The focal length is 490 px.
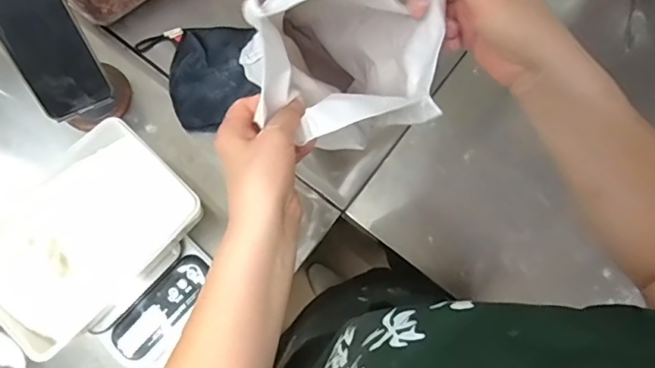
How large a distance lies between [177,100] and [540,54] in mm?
448

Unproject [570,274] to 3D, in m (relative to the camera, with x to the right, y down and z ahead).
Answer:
(0.303, 0.112, 0.641)

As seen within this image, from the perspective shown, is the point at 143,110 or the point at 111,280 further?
the point at 143,110

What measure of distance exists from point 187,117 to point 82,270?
21.7 centimetres

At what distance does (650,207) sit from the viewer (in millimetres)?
368

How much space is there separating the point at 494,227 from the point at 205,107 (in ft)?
1.326

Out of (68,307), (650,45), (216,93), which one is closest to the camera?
(68,307)

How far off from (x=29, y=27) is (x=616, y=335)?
1.910 ft

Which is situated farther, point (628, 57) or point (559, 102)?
point (628, 57)

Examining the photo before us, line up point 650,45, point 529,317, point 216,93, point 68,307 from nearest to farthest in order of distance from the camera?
point 529,317
point 68,307
point 216,93
point 650,45

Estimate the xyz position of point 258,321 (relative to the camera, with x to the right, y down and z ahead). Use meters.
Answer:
(-0.047, 0.092, 0.340)

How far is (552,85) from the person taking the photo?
0.347 meters

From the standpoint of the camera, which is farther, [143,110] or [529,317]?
[143,110]

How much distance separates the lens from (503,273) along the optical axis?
2.106ft

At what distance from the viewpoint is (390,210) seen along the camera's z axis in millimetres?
649

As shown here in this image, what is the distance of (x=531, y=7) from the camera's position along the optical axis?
13.13 inches

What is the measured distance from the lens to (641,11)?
2.341ft

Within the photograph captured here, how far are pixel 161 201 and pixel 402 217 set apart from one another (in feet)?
0.996

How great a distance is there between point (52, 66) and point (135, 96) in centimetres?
11.9

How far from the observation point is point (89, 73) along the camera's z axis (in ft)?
1.800

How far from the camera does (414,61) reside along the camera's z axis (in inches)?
15.64

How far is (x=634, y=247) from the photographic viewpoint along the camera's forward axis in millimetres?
389

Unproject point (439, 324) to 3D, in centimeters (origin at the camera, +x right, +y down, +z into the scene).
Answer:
(7.3, 9.2, 33.7)
